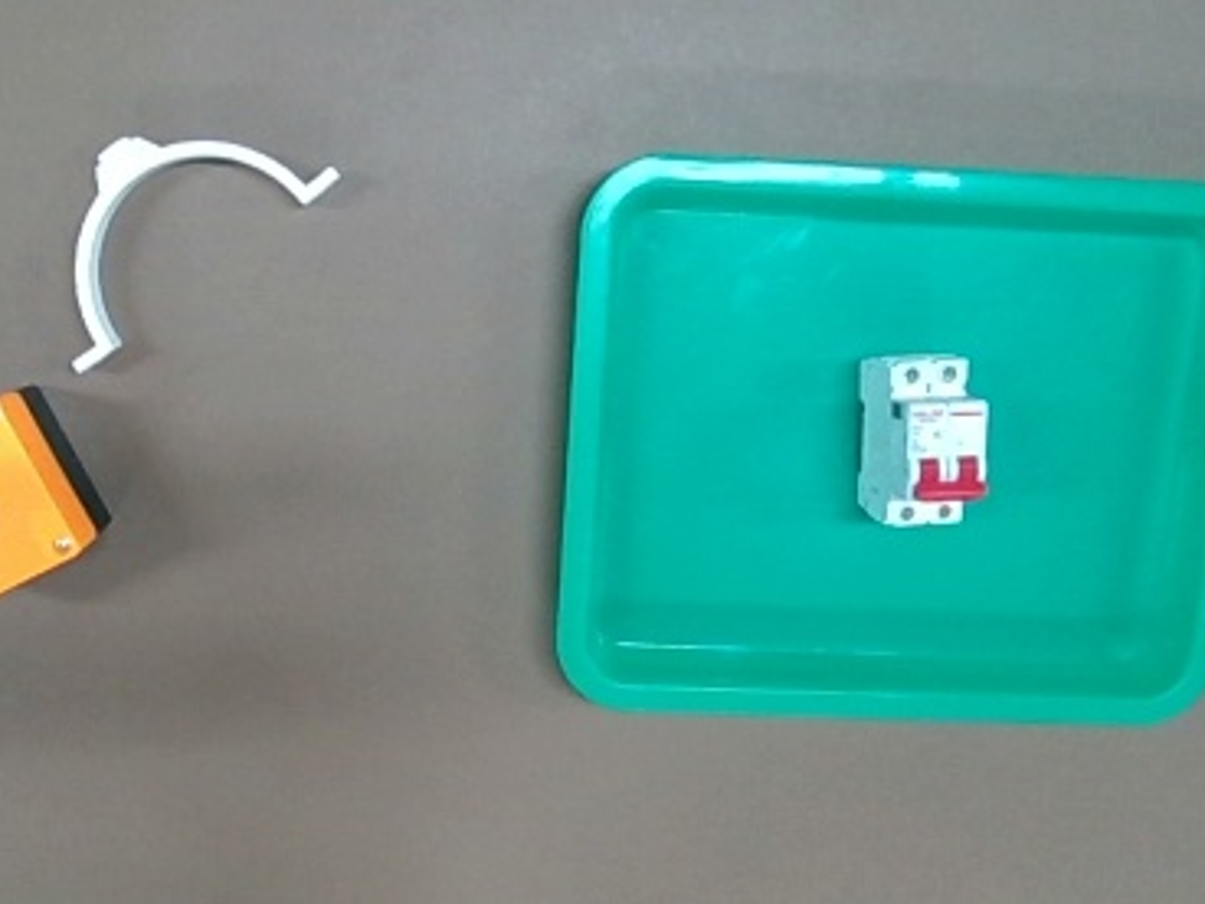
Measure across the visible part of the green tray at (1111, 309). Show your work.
Real size ≈ 26.1 cm
Edge pixels: (911, 715), (935, 172)
Apparent size = sqrt((935 - 911)^2 + (715 - 172)^2) = 544 px
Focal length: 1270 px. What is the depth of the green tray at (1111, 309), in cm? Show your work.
Distance = focal length * real size / apparent size = 1270 * 26.1 / 544 = 60.9 cm
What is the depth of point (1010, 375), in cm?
61.9
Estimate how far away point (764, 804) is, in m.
0.667
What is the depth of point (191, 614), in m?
0.635
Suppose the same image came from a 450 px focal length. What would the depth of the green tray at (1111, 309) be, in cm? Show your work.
Distance = focal length * real size / apparent size = 450 * 26.1 / 544 = 21.6 cm
